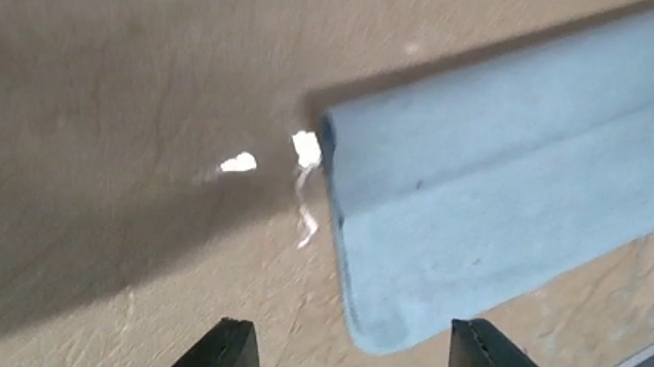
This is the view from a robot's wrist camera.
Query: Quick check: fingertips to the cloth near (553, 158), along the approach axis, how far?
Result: 59 millimetres
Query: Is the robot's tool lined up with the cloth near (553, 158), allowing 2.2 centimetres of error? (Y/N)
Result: N
